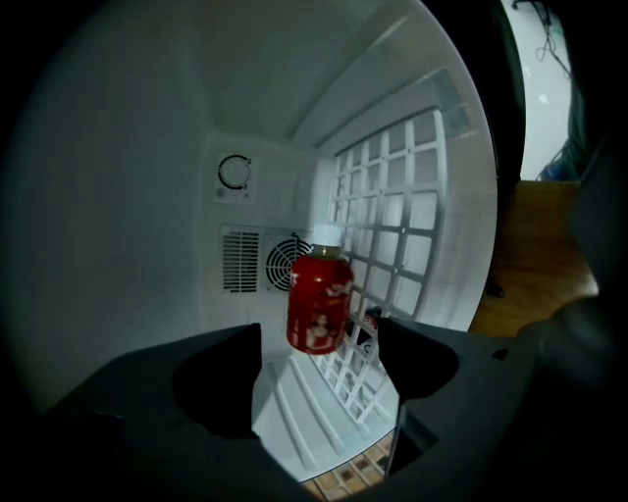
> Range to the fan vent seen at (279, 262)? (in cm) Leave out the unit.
21.4
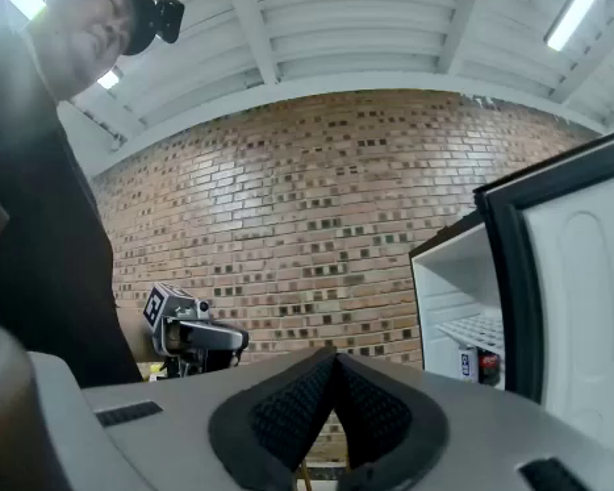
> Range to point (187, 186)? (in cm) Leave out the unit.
128.0
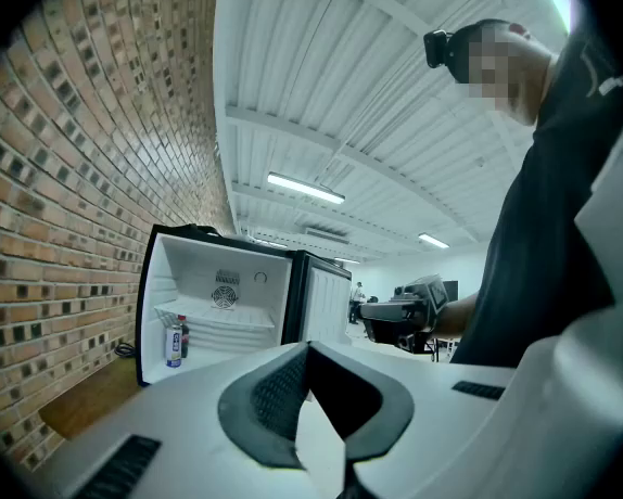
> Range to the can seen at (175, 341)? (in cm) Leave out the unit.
36.7
